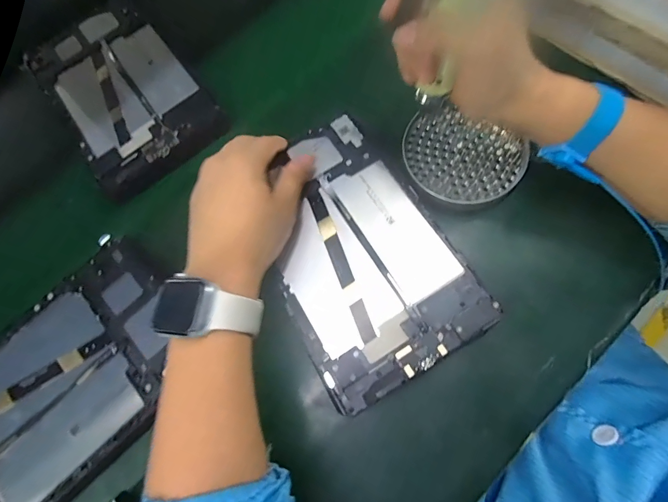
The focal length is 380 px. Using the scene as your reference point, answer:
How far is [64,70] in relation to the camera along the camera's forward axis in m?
0.440

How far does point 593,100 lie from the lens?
0.271m

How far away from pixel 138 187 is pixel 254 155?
161 millimetres

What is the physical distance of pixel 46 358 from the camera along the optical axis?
338mm

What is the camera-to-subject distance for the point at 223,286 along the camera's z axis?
25.5 cm

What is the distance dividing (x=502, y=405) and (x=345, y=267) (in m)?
0.171

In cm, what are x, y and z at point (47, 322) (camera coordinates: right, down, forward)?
(-25.9, 6.4, 34.8)

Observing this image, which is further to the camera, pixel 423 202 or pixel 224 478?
pixel 423 202

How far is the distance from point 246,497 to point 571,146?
12.99 inches

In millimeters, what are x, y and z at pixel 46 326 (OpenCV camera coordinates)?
(-259, 68, 347)

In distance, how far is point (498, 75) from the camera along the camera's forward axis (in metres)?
0.250

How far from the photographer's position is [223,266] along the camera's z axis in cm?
26.0

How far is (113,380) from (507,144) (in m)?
0.416

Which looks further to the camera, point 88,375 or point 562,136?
point 88,375

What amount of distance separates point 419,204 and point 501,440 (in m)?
0.204

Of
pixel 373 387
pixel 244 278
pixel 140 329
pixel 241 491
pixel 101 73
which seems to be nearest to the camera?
pixel 241 491

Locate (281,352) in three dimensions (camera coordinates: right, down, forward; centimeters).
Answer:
(-4.8, 9.2, 34.8)

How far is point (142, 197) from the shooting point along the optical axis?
38.2 cm

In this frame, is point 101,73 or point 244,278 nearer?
point 244,278

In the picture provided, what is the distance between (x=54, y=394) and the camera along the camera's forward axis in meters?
0.330

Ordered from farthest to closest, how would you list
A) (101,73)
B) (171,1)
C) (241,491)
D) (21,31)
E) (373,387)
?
(171,1) → (21,31) → (101,73) → (373,387) → (241,491)

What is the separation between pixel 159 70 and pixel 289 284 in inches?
11.45

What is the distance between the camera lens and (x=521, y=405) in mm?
309
